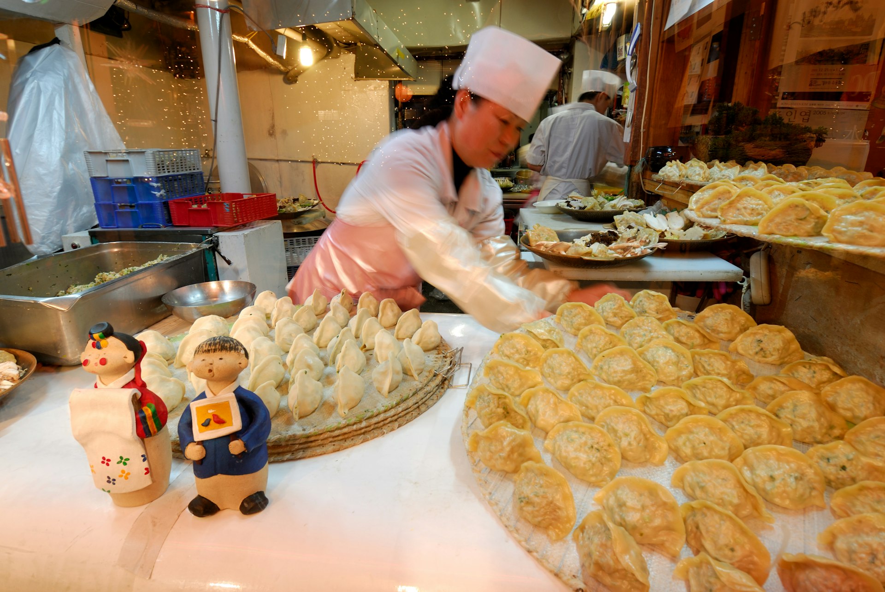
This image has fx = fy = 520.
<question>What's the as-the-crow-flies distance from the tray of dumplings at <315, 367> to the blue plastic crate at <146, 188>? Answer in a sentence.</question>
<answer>The distance separating the tray of dumplings at <315, 367> and the blue plastic crate at <146, 188> is roughly 1.17 m.</answer>
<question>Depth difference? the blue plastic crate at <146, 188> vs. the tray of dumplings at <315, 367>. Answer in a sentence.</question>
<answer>Depth-wise, the blue plastic crate at <146, 188> exceeds the tray of dumplings at <315, 367> by 0.77 m.</answer>
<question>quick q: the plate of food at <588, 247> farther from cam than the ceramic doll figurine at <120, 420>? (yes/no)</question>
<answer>yes</answer>
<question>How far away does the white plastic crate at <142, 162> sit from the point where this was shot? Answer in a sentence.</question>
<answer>Relative to the camera, the white plastic crate at <142, 162> sits at a depth of 1.65 m.</answer>
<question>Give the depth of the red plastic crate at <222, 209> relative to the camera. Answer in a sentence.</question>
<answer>The scene depth at the red plastic crate at <222, 209> is 1.69 m.</answer>
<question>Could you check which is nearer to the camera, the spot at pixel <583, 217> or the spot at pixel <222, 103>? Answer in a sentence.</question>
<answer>For the spot at pixel <583, 217> versus the spot at pixel <222, 103>, closer to the camera is the spot at pixel <583, 217>.</answer>
